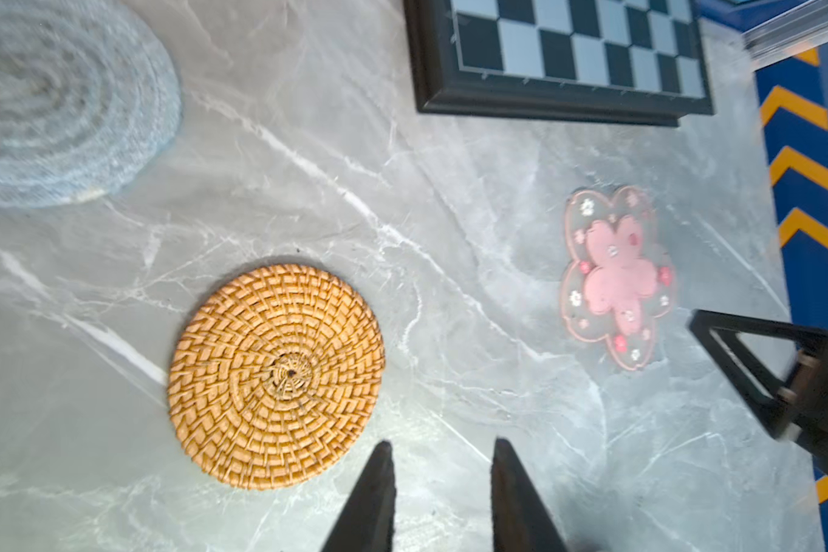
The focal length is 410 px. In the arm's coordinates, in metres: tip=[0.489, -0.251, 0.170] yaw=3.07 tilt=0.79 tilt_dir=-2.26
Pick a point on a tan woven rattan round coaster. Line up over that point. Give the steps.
Tan woven rattan round coaster: pixel (277, 365)
Going straight down, the gripper lands at: (299, 372)
Offset right in the picture ≈ -0.011 m
Offset up in the picture ≈ 0.003 m
Picture right, in the arm's axes = (cos(yaw), sin(yaw)) = (cos(3.07), sin(3.07)) = (-0.997, 0.072)
Picture up, in the arm's axes = (-sin(yaw), cos(yaw)) = (-0.072, -0.997)
Move = offset right * picture right + offset up * picture up = -0.011 * (-0.997, 0.072) + 0.003 * (-0.072, -0.997) = (0.011, -0.004) m
Target = tip + move = (0.489, -0.251) + (0.011, -0.004) = (0.500, -0.255) m
Length of the move = sqrt(0.011^2 + (-0.004)^2) = 0.012 m
Lined up before the move (within 0.02 m)? 0.012 < 0.02, so yes
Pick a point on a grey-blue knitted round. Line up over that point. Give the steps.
Grey-blue knitted round: pixel (30, 102)
Going straight down, the gripper lands at: (299, 372)
Offset right in the picture ≈ -0.119 m
Offset up in the picture ≈ 0.116 m
Picture right, in the arm's axes = (cos(yaw), sin(yaw)) = (cos(3.07), sin(3.07)) = (-0.997, 0.072)
Picture up, in the arm's axes = (-sin(yaw), cos(yaw)) = (-0.072, -0.997)
Move = offset right * picture right + offset up * picture up = -0.119 * (-0.997, 0.072) + 0.116 * (-0.072, -0.997) = (0.110, -0.124) m
Target = tip + move = (0.489, -0.251) + (0.110, -0.124) = (0.599, -0.375) m
Length of the move = sqrt(0.110^2 + (-0.124)^2) = 0.166 m
Lined up before the move (within 0.02 m)? 0.166 >= 0.02, so no
